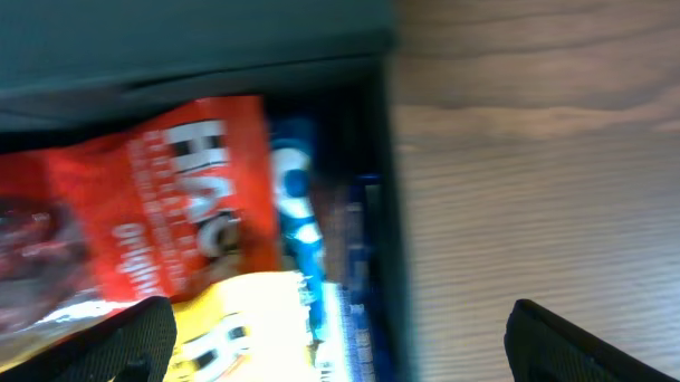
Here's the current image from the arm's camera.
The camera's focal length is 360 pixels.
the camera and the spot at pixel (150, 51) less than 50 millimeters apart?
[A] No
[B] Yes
[A]
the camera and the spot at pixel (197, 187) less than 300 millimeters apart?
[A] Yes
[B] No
[A]
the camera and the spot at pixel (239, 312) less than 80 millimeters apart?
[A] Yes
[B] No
[B]
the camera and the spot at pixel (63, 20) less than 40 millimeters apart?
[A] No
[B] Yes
[A]
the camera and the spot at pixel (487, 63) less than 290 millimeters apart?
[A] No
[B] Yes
[B]
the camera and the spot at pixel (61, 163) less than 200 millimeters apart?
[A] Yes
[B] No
[A]
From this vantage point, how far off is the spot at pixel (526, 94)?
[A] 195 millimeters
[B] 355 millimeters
[A]
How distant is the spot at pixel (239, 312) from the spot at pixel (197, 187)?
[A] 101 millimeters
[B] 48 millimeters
[B]
